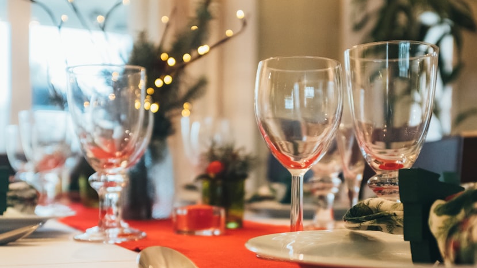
Operator: How far does the empty wine glass at pixel [110, 137] extend at its longest?
[A] 18.1 cm [B] 12.5 cm
Robot: A
Operator: I'm curious how wide the empty wine glass at pixel [110, 137] is.
[A] 3.3 cm [B] 7.2 cm
Robot: B
Operator: What's your best estimate of how long the glass votive holder at pixel [199, 219] is?
[A] 5.8 cm [B] 3.4 cm [C] 2.0 cm [D] 1.1 cm
Robot: A
